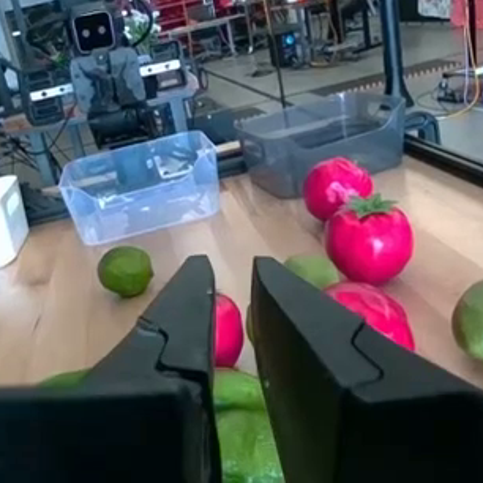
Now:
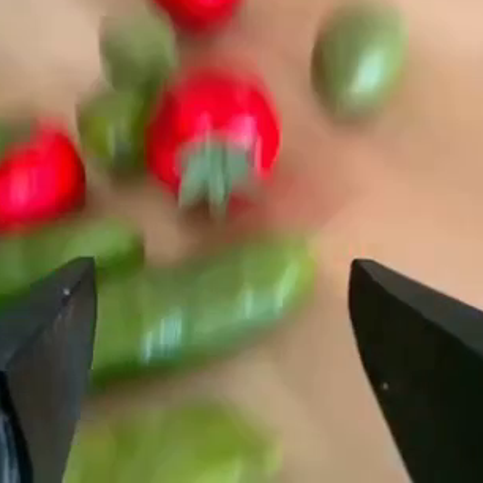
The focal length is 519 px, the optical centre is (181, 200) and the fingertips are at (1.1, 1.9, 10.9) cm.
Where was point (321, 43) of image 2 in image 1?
[460, 303]
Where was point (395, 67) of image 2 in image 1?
out of view
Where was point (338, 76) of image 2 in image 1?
[472, 328]
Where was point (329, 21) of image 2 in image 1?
[469, 287]
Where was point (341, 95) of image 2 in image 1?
[473, 343]
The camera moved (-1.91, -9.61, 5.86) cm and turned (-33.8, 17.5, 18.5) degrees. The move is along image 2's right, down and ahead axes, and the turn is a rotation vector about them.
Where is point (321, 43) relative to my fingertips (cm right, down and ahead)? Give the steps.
Match in image 1: (460, 303)
Lens distortion: small
Corrected for the turn = (460, 303) rotated by (33.8, -17.5, -18.5) degrees = (263, -78)
Shift in y = -78 - 43 = -121 px
Pixels from centre = -78 - 200 = -278 px
Depth = (focal length * move down - pixels from centre * move ahead) / shift = (519 * (-9.61) - (-278) * 5.86) / (-121) = (-4987.59 - (-1629.08)) / (-121) = -3358.51 / (-121) = 27.8 cm
Right of the camera = (x - centre x) * depth / focal length = (321 - 181) * 27.8 / 519 = 7.5 cm
Down from the camera = (y - centre y) * depth / focal length = (43 - 200) * 27.8 / 519 = -8.4 cm
Offset = (right, down, depth) - fingertips = (7.5, -8.4, 27.8) - (1.1, 1.9, 10.9) = (6.4, -10.3, 16.9) cm
Between the fingers? no
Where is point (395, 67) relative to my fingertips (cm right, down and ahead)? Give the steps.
Match in image 1: out of view, so can't triangulate
Depth: about 26.3 cm
Right of the camera = (x - centre x) * depth / focal length = (395 - 181) * 26.3 / 519 = 10.8 cm
Down from the camera = (y - centre y) * depth / focal length = (67 - 200) * 26.3 / 519 = -6.7 cm
Offset = (right, down, depth) - fingertips = (10.8, -6.7, 26.3) - (1.1, 1.9, 10.9) = (9.7, -8.6, 15.4) cm
Between the fingers? no
